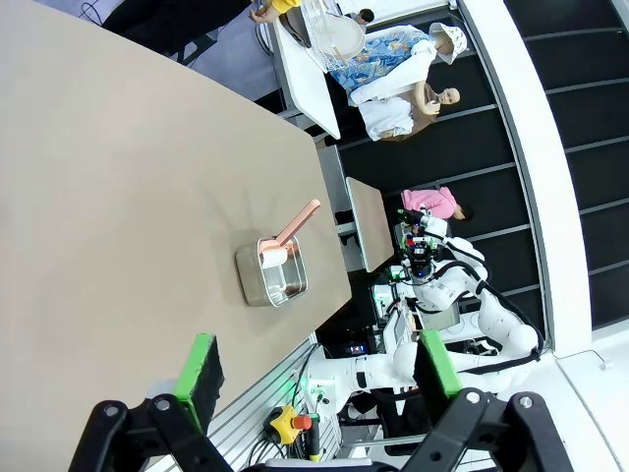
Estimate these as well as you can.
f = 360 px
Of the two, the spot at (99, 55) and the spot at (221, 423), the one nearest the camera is the spot at (99, 55).
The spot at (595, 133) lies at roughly 269.8cm from the camera.
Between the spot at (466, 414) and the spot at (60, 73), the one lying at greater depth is the spot at (60, 73).
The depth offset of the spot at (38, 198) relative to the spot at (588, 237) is -260.5cm.
